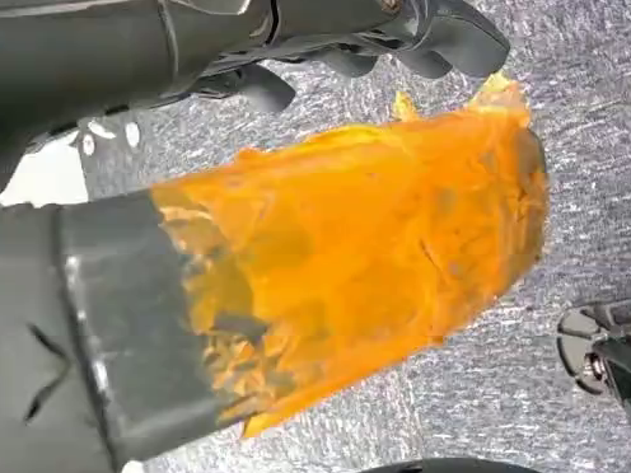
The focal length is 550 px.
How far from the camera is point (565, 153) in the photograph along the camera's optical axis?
1.614ft

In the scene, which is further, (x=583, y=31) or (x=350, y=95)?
(x=350, y=95)

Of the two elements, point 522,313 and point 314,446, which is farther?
point 314,446

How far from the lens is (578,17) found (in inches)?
18.46

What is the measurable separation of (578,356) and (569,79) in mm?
254

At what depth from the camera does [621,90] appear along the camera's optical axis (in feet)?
1.49

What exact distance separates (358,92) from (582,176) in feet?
0.89

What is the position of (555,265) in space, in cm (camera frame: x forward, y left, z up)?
(51.1, -22.8, -2.7)

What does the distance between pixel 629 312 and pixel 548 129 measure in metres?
0.18

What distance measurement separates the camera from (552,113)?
1.624 feet

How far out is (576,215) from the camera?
0.49 m

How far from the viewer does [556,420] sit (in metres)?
0.53

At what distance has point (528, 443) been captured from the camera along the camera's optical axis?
557mm

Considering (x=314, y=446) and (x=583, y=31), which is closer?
(x=583, y=31)

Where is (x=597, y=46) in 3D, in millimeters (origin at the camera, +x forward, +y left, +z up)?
(462, -247, 167)

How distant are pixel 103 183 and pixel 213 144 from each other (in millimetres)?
331

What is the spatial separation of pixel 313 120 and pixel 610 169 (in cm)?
35.4

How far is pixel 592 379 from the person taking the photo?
474mm

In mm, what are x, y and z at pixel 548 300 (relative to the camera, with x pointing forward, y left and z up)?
(521, -225, -62)

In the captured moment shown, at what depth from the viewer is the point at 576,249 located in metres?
0.50

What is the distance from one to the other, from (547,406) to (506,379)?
0.05 meters
